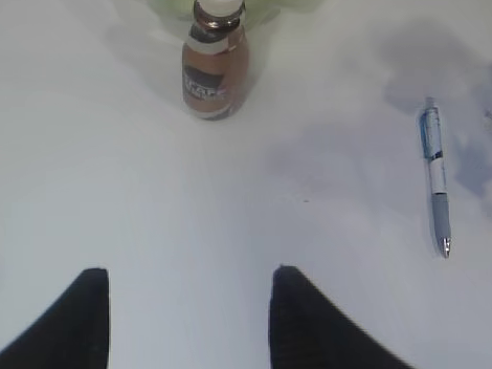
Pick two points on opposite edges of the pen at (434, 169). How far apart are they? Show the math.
Physical size ≈ 15.0 cm
Edges: (427, 99), (444, 257)
Apparent size = √((444 - 427)² + (257 - 99)²) = 159 px
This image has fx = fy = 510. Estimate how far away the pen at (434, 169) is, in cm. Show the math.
Depth = focal length · physical size / apparent size = 510 · 15.0 / 159 = 48.1 cm
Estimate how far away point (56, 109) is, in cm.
49.8
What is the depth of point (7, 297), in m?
0.44
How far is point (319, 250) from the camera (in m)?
0.45
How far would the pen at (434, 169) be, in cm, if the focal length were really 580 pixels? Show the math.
Depth = focal length · physical size / apparent size = 580 · 15.0 / 159 = 54.7 cm
